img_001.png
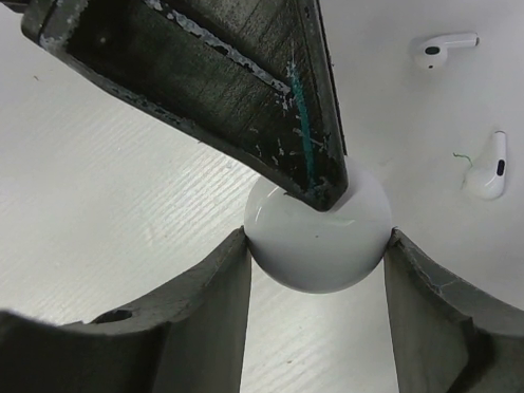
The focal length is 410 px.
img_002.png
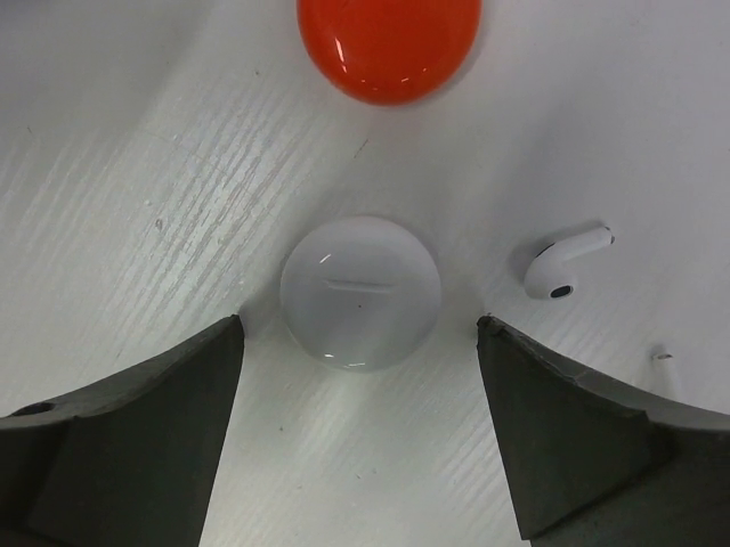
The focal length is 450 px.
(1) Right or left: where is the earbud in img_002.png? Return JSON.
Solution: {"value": "right"}
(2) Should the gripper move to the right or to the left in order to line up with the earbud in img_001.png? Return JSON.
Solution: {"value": "right"}
